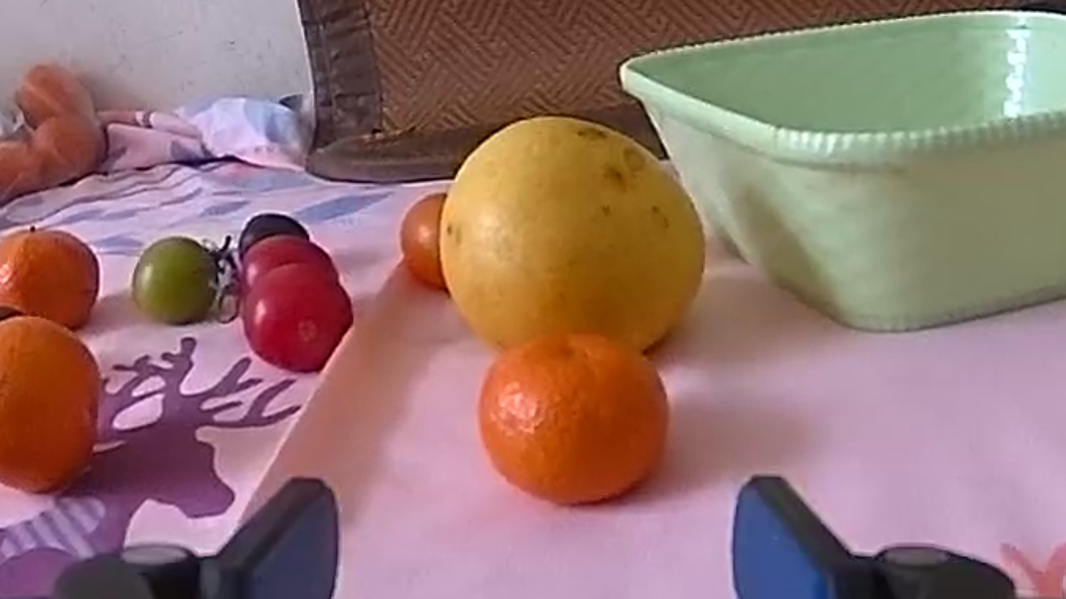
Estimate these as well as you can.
Does hugging the right side of the frame give more or less clearance from the basket at (x=964, y=163) than hugging the left side?

less

If the tangerine at (x=35, y=270) were nudged slightly leftward in the image, would it get farther sideways from the orange at (x=570, y=412)?

yes

Suppose a caption reads 'the tangerine at (x=35, y=270) appears on the right side of the orange at (x=570, y=412)'. Is the caption correct?

no

